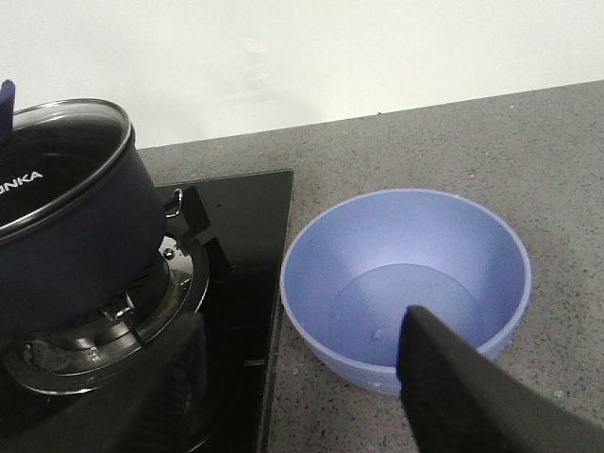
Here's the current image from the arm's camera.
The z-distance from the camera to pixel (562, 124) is 482 millimetres.
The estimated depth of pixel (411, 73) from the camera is 554 millimetres.
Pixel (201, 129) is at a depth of 604 millimetres.
